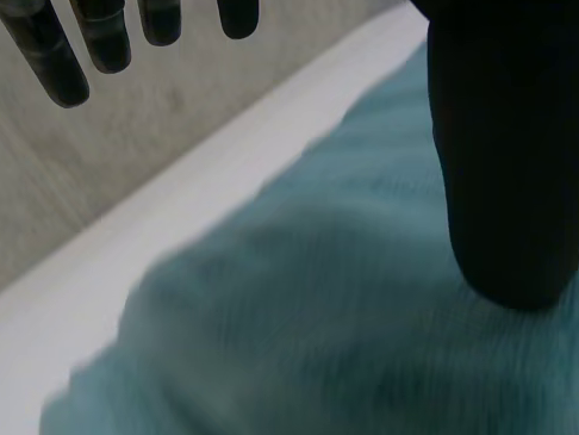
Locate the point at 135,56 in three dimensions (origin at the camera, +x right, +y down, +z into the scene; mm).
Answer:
(-210, -219, 620)

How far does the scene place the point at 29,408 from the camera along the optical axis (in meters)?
0.31

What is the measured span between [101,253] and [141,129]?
20.9 centimetres

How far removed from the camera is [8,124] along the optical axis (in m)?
0.53

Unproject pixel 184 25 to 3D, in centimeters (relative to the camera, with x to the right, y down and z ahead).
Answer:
(-15.2, -27.6, 66.1)

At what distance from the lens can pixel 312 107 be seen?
0.61 metres

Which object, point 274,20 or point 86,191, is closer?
point 86,191

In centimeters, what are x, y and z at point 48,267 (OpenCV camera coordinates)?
(-28.4, 5.9, 53.0)

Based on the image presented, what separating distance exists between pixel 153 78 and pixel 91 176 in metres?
0.16

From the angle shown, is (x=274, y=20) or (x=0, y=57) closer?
(x=0, y=57)

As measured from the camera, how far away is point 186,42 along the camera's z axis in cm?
66.7

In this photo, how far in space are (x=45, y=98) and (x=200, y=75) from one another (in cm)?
22.1

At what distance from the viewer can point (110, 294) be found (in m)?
0.41

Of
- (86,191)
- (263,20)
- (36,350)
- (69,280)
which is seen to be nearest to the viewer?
(36,350)

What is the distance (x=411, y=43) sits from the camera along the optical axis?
2.161 ft

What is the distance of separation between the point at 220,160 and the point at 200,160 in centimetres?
4.7

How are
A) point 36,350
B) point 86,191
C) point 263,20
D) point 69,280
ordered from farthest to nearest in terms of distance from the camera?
point 263,20
point 86,191
point 69,280
point 36,350

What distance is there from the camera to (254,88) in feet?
2.43

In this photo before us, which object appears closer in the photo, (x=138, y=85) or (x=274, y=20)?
(x=138, y=85)

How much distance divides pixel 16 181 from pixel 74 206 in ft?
0.24

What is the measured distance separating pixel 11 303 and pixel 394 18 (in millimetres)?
731

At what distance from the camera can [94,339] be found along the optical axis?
35.4cm

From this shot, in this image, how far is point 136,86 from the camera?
0.62 m
